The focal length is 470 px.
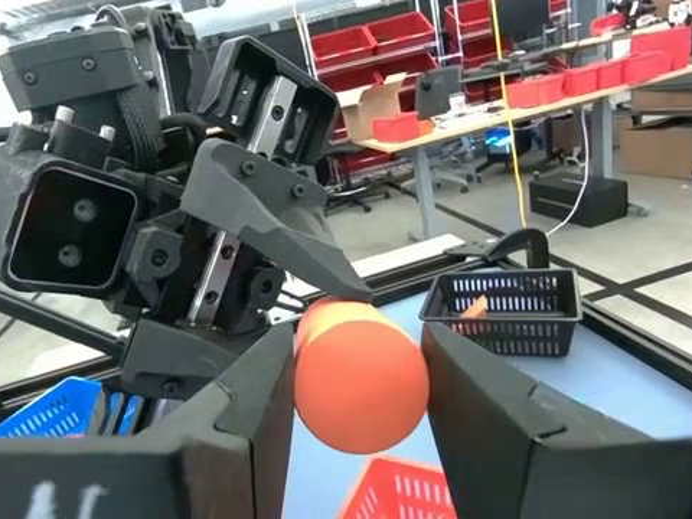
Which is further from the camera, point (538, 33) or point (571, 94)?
point (538, 33)

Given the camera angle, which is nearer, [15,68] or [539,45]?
[15,68]

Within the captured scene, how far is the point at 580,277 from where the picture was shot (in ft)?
7.372

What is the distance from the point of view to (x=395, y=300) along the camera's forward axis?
655 mm

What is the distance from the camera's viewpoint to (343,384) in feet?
0.321

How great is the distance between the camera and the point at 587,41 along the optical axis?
3.290m

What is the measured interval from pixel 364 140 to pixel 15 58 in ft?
8.323

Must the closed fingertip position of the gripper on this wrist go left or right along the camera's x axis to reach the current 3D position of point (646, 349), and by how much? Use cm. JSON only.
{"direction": "right", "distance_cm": 26.9}

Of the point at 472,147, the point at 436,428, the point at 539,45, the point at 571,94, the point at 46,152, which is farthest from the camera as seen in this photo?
the point at 472,147

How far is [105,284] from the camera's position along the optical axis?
17.8 cm

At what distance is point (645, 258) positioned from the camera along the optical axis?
229.3 cm

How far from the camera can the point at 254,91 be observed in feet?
0.624

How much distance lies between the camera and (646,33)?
2534mm

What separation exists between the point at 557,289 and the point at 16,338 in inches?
123.08

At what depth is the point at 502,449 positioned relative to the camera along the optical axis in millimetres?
69

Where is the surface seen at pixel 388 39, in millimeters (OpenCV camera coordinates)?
(351, -1870, 4003)

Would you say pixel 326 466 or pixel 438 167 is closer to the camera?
pixel 326 466

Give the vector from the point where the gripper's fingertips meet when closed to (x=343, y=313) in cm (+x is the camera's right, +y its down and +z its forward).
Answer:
(-0.3, -0.6, 0.0)

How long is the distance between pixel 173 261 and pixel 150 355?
38 mm

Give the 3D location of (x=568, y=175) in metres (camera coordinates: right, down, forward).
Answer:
(1.422, -0.541, 3.107)

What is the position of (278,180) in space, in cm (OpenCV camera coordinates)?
(-2.7, -3.1, 18.2)

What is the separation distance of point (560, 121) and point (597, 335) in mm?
3549

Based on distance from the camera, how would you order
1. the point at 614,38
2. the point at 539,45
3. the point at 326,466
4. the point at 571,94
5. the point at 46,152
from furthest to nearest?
the point at 539,45 → the point at 614,38 → the point at 571,94 → the point at 326,466 → the point at 46,152

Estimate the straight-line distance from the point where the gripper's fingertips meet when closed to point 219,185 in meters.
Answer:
0.084

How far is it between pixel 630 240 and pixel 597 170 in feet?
2.126

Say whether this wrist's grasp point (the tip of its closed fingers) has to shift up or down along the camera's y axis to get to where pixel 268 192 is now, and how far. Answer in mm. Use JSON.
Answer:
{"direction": "up", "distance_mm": 45}

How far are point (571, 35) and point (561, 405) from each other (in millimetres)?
4420
